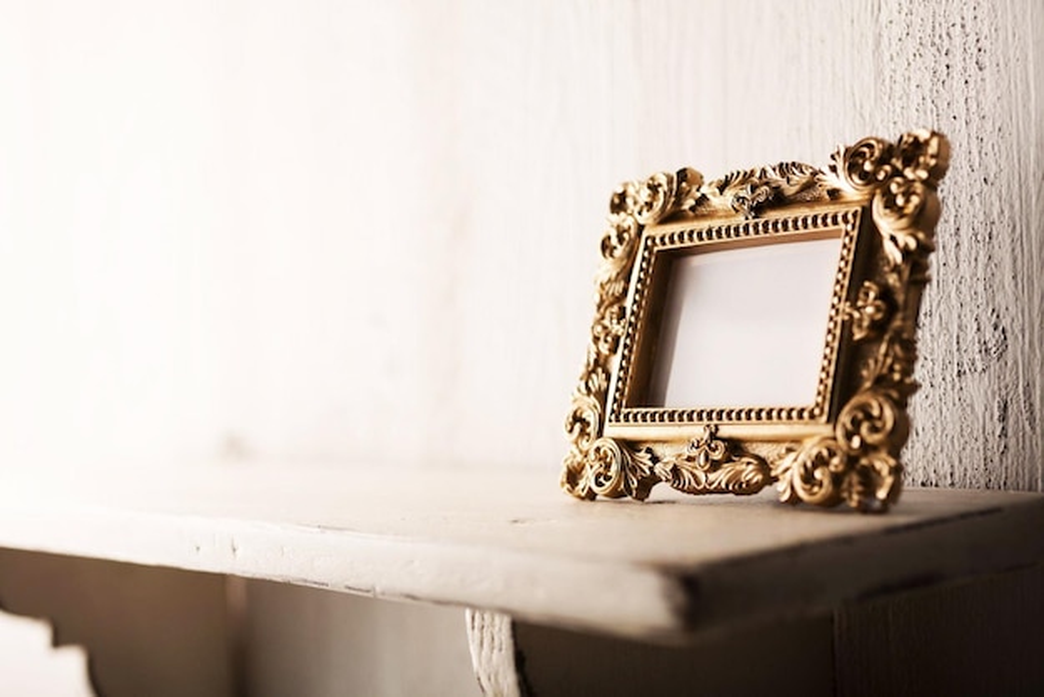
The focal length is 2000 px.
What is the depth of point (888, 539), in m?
0.506
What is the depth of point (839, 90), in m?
0.653
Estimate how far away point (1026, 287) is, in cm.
60.2
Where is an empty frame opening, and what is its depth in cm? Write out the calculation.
Location: (744, 327)
Endpoints: (646, 404), (841, 245)
Apparent size = sqrt((841 - 646)**2 + (404 - 245)**2) = 252 px
Actual size ~ 7.3 cm
Depth = focal length * actual size / apparent size = 2000 * 7.3 / 252 = 57.9 cm
